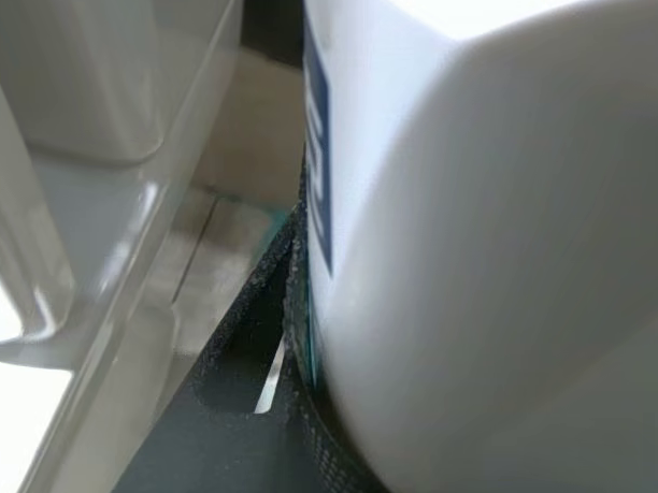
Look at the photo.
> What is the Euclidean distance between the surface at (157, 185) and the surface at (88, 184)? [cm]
about 3.2 cm
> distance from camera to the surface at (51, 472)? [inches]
about 11.8 in
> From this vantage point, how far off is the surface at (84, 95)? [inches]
about 10.9 in
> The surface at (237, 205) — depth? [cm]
about 86.8 cm
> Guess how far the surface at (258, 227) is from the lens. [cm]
about 86.4 cm
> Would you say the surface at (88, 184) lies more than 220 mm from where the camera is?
yes
